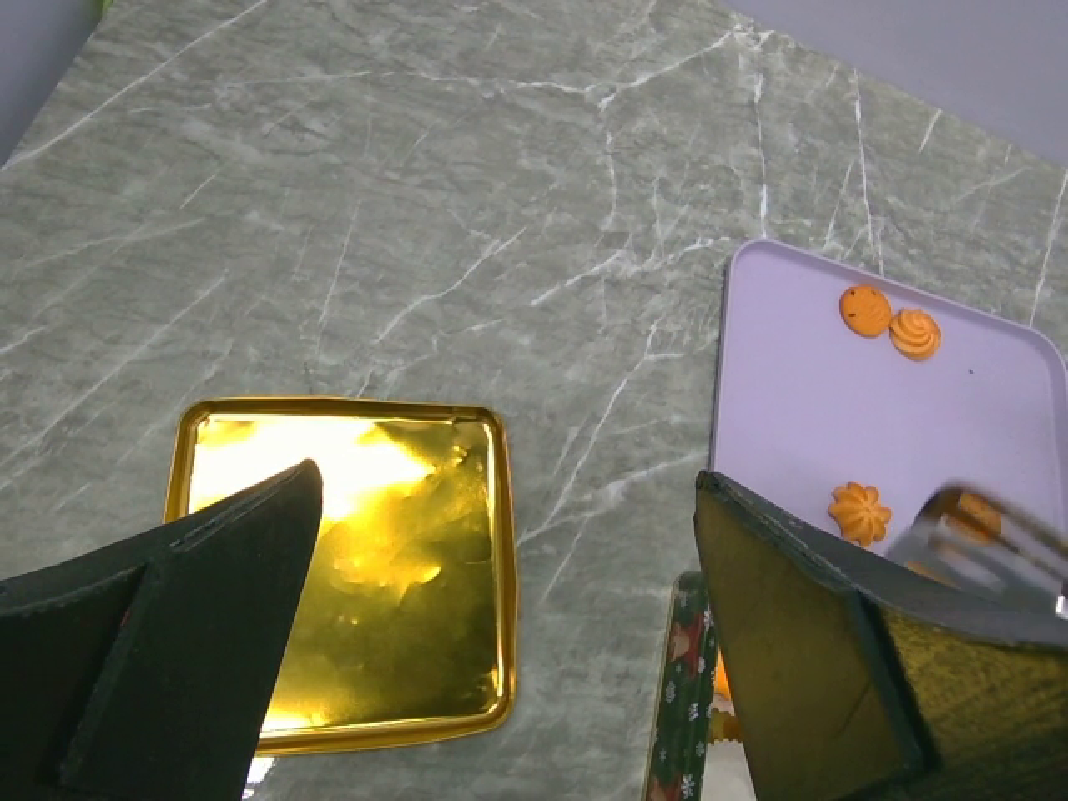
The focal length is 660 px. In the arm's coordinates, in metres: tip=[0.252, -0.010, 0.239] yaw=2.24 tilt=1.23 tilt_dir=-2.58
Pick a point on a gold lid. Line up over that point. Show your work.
Gold lid: at (336, 569)
Going straight down, the gripper lands at: (404, 565)
Offset right in the image ≈ -0.036 m
Offset up in the image ≈ -0.003 m
Image right, in the arm's axes = (cos(yaw), sin(yaw)) = (cos(2.24), sin(2.24)) = (-0.620, 0.784)
Image up, in the arm's axes = (-sin(yaw), cos(yaw)) = (-0.784, -0.620)
Move = offset right × image right + offset up × image up = -0.036 × (-0.620, 0.784) + (-0.003) × (-0.784, -0.620) = (0.025, -0.026) m
Target = tip + move = (0.252, -0.010) + (0.025, -0.026) = (0.277, -0.036) m
Length of the move = √(0.025² + (-0.026)²) = 0.036 m
Lined up before moving (within 0.02 m)? 0.036 ≥ 0.02, so no
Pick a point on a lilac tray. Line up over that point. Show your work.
Lilac tray: at (801, 384)
Going straight down, the gripper lands at: (404, 565)
Offset right in the image ≈ 0.267 m
Offset up in the image ≈ 0.134 m
Image right, in the arm's axes = (cos(yaw), sin(yaw)) = (cos(2.24), sin(2.24)) = (-0.620, 0.784)
Image up, in the arm's axes = (-sin(yaw), cos(yaw)) = (-0.784, -0.620)
Move = offset right × image right + offset up × image up = 0.267 × (-0.620, 0.784) + 0.134 × (-0.784, -0.620) = (-0.271, 0.126) m
Target = tip + move = (0.252, -0.010) + (-0.271, 0.126) = (-0.019, 0.116) m
Length of the move = √((-0.271)² + 0.126²) = 0.299 m
Lined up before moving (within 0.02 m)? 0.299 ≥ 0.02, so no
